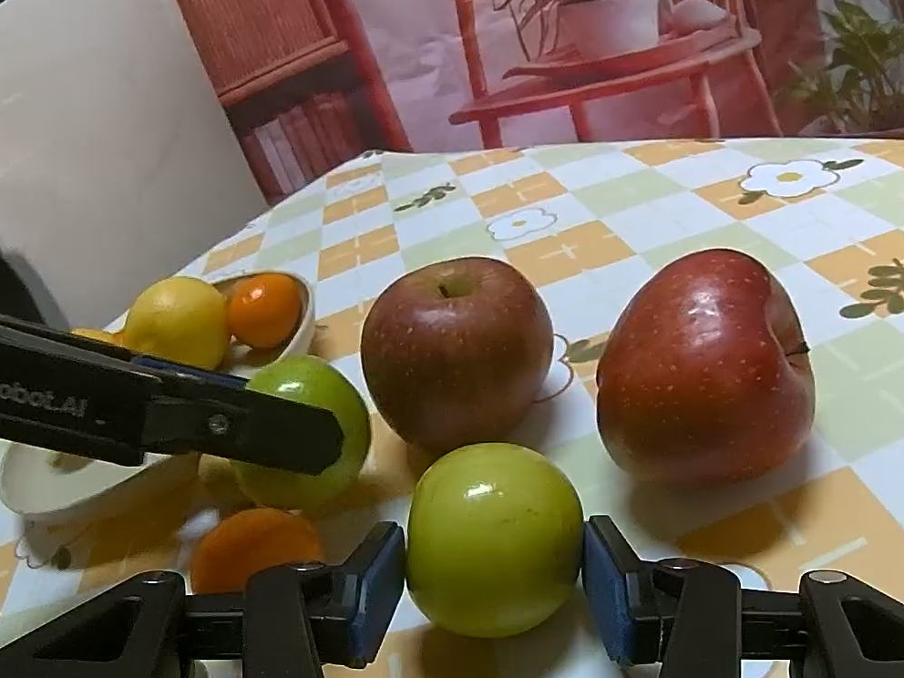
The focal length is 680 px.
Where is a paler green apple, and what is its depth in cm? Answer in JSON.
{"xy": [496, 520], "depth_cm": 12.9}
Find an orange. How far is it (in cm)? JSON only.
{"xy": [262, 311], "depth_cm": 32.6}
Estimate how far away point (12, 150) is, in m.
1.02
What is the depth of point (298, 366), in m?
0.20
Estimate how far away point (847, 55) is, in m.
0.86
